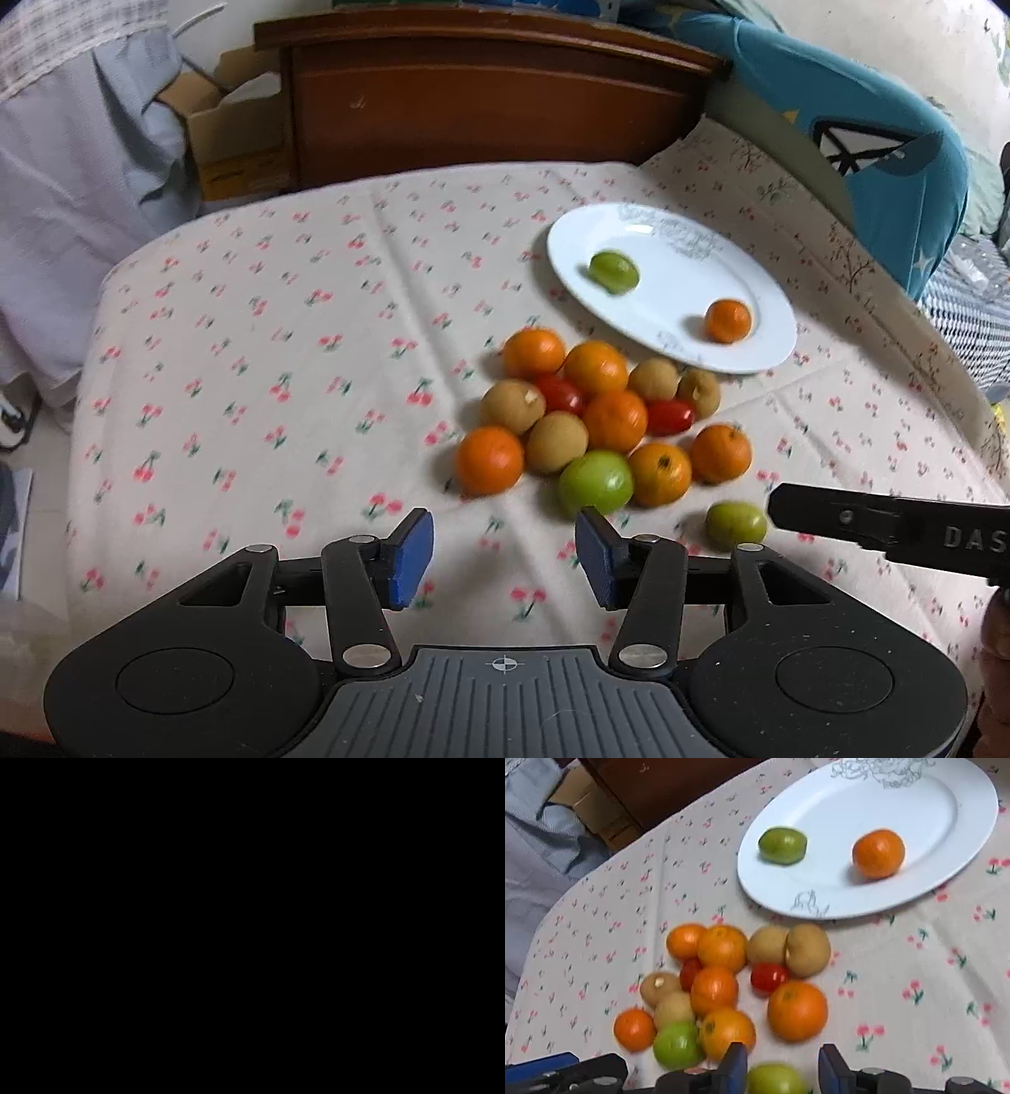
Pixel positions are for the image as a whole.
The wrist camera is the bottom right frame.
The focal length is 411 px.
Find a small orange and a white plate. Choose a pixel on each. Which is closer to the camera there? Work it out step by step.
Small orange: pixel (877, 853), depth ≈ 23.6 cm
White plate: pixel (867, 807), depth ≈ 30.8 cm
Compare the depths: 23.6 < 30.8
Answer: small orange
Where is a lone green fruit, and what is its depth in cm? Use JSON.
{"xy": [777, 1085], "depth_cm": 18.2}
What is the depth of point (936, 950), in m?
0.207
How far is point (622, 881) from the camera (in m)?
0.441
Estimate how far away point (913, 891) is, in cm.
22.5
